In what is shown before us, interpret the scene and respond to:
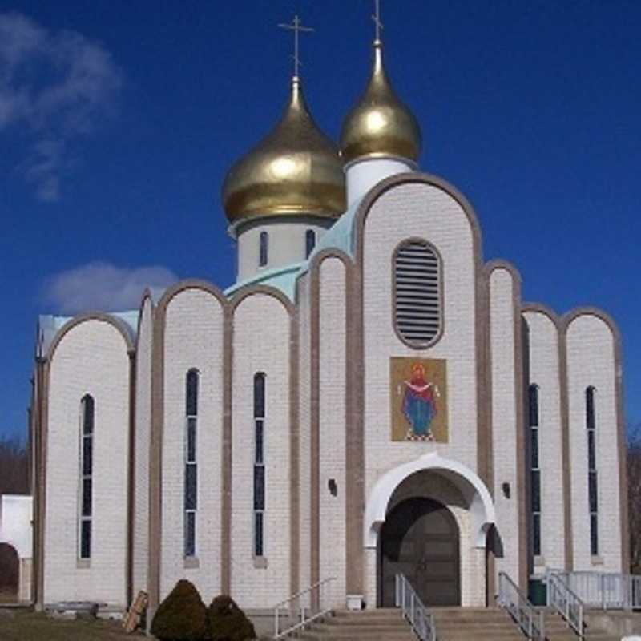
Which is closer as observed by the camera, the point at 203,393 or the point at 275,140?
the point at 203,393

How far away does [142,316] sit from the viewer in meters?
28.1

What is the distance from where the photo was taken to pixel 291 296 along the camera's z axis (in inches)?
1097

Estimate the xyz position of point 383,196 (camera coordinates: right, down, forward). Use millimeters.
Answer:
(1319, -2597, 26781)

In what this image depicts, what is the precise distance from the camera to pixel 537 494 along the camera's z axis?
27.9 m

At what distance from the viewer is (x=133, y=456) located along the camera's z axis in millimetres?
27953

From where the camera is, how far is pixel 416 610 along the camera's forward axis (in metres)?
24.1

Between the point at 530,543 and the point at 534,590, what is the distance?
1.10 m

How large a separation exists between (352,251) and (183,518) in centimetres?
646

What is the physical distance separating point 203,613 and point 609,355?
1137 centimetres

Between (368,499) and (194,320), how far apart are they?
526 cm

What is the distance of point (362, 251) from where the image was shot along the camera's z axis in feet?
86.5

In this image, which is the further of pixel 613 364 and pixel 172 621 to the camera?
pixel 613 364

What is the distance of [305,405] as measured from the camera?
86.2ft

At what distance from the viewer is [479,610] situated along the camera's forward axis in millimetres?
25141

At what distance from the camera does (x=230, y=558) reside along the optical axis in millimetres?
25953

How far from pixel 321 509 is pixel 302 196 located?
10279 millimetres

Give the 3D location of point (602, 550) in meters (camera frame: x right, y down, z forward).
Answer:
(6.25, 5.11, 28.34)

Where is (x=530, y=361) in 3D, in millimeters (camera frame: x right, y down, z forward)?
(4684, 919, 28438)

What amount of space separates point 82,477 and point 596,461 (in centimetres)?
1149

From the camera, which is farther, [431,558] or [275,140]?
[275,140]
